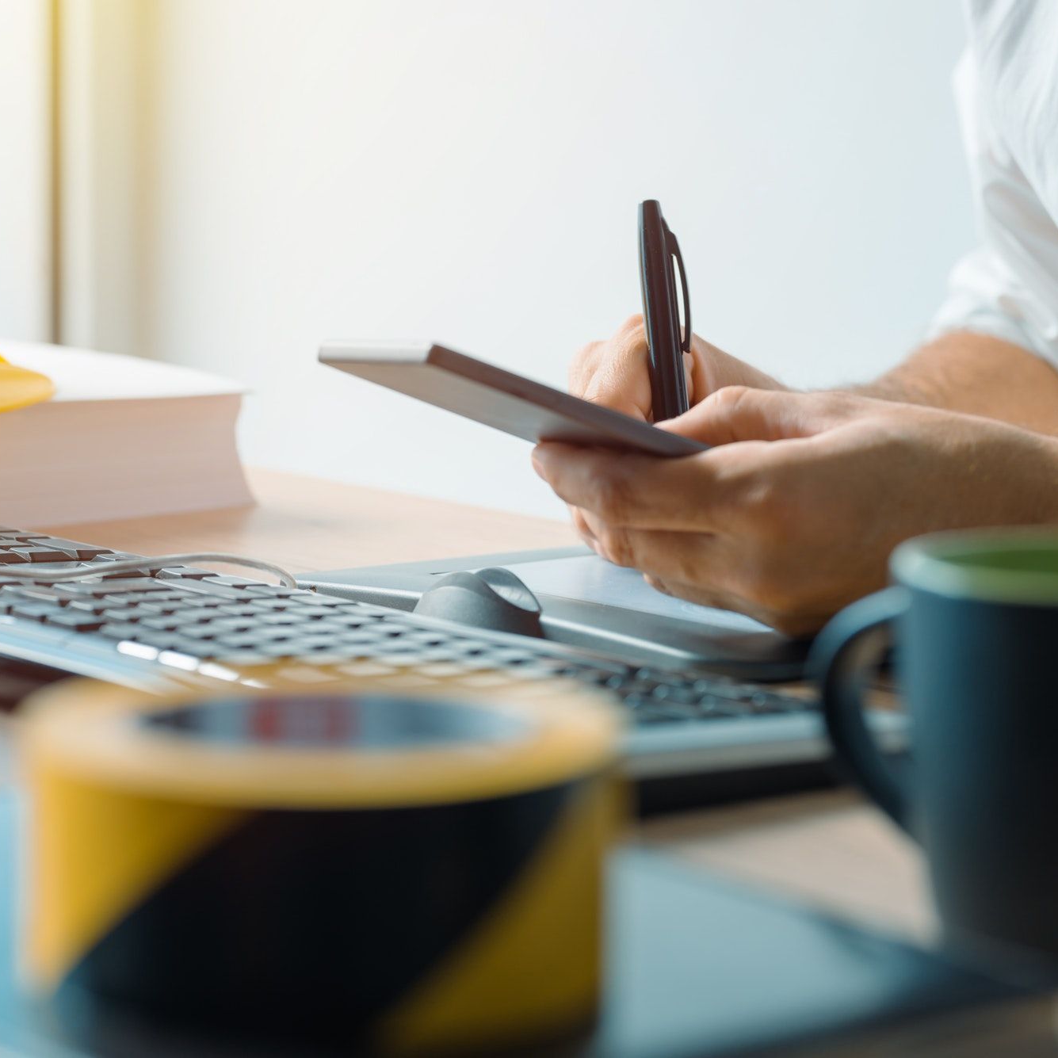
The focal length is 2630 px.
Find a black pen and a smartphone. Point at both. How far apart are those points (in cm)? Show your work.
Black pen: pixel (663, 314), depth ≈ 107.2 cm
Smartphone: pixel (498, 396), depth ≈ 87.0 cm
Gap across the image ≈ 8.4 cm
Depth gap = 107.2 − 87.0 = 20.2 cm
Straight-line distance = √(gap across the image² + depth gap²) = √(8.4² + 20.2²) = 21.9 cm
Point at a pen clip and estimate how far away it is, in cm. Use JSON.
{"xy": [682, 288], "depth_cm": 107.0}
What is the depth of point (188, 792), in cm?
56.7
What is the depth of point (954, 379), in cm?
140.8
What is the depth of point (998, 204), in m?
1.461
